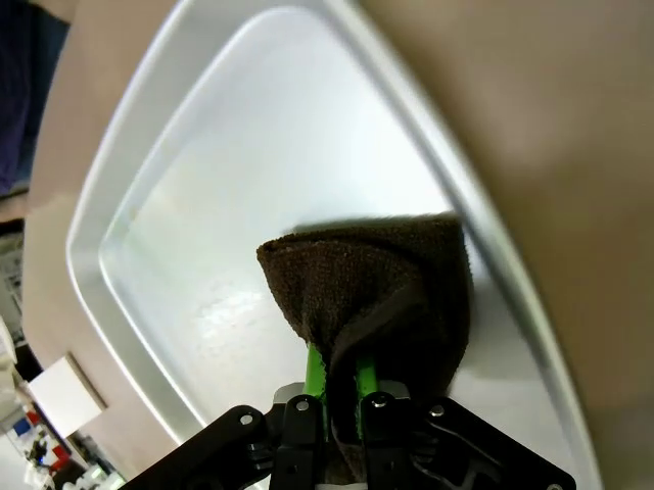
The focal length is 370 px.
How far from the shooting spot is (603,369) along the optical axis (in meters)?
0.110

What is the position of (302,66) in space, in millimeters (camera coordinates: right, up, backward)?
(-10, 68, -123)

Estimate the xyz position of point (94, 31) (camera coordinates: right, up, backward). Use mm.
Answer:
(-147, 139, -168)

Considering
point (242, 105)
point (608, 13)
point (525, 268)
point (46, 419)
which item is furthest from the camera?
point (46, 419)

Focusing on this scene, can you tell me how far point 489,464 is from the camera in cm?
7.2

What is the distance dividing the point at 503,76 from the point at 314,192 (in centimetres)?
8.1

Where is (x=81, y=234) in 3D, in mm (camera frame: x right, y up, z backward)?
(-177, 14, -223)

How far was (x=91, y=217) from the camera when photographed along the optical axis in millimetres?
210

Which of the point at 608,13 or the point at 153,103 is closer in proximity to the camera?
the point at 608,13

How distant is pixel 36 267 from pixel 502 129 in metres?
0.553

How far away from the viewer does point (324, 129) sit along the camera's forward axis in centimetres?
13.0

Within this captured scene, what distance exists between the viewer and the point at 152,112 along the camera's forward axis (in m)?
0.153

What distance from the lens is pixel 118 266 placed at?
0.821 ft

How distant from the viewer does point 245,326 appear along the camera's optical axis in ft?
0.652

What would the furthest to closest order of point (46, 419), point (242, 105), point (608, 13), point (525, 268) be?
1. point (46, 419)
2. point (242, 105)
3. point (525, 268)
4. point (608, 13)

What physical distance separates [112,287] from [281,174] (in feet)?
0.687

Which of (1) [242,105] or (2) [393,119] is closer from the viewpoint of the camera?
(2) [393,119]

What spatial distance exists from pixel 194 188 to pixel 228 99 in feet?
0.167

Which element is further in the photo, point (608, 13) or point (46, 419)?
point (46, 419)

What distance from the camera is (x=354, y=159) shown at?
12.9 centimetres

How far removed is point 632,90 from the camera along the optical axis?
2.91 inches

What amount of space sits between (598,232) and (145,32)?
0.215 metres

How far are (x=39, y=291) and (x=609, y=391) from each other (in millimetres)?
641
